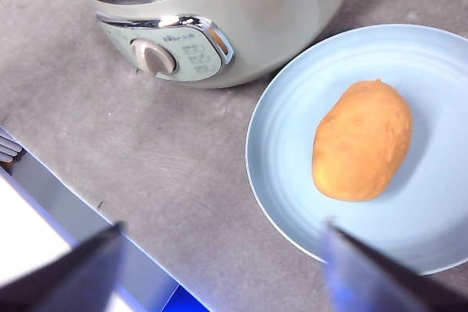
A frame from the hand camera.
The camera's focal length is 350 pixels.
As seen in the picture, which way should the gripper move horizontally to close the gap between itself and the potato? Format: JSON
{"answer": "right"}

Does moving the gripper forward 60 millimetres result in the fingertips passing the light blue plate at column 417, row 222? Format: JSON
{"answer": false}

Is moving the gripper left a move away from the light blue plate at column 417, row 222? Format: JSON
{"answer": true}

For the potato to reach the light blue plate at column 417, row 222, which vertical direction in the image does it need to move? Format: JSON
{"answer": "down"}

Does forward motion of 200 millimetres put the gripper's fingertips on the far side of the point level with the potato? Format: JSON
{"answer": true}

